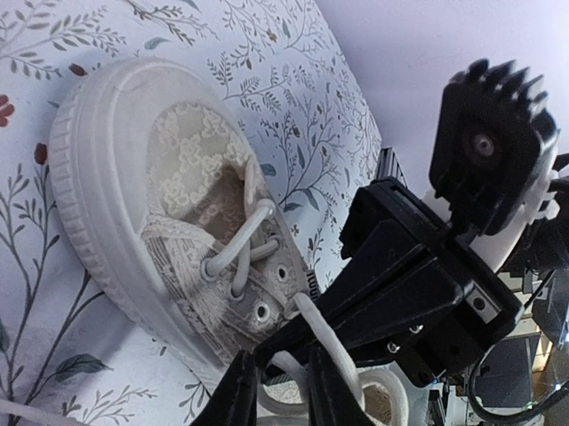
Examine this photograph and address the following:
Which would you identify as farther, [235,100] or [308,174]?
[308,174]

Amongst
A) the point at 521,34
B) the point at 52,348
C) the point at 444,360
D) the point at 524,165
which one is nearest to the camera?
the point at 524,165

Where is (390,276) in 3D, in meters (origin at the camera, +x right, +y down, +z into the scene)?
(0.042, 0.026, 0.109)

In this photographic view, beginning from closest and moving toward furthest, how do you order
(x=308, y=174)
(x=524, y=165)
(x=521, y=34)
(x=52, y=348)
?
(x=524, y=165) → (x=52, y=348) → (x=308, y=174) → (x=521, y=34)

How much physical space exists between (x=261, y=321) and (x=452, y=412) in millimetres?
1041

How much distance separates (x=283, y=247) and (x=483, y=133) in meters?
0.101

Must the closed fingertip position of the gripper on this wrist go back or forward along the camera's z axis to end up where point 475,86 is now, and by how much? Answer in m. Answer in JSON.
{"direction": "back", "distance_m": 0.029}

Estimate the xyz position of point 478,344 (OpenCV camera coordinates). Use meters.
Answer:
(0.086, 0.060, 0.104)

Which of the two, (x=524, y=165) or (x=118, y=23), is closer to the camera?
(x=524, y=165)

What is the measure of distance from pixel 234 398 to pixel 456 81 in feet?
0.338

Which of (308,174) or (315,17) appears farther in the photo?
(315,17)

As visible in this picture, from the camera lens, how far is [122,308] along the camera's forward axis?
4.40 inches

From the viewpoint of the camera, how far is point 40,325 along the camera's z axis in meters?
0.087

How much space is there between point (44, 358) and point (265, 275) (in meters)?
0.102

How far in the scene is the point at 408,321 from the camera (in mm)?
99

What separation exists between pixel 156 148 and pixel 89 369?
0.319ft

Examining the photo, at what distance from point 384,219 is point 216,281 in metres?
0.079

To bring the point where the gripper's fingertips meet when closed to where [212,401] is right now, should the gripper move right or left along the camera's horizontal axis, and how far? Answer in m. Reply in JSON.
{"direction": "left", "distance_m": 0.017}

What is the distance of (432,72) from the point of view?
511 millimetres

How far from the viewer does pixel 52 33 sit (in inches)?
4.15

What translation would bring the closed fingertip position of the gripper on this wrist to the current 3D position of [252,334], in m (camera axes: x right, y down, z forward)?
(-0.012, -0.002, 0.019)

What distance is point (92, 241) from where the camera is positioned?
9.3 cm

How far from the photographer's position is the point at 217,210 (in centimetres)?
14.0

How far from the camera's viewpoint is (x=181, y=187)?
0.122 meters

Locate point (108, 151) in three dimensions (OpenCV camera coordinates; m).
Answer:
(-0.055, -0.018, 0.084)

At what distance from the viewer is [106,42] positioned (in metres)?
0.133

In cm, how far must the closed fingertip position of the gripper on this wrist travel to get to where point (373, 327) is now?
3.4
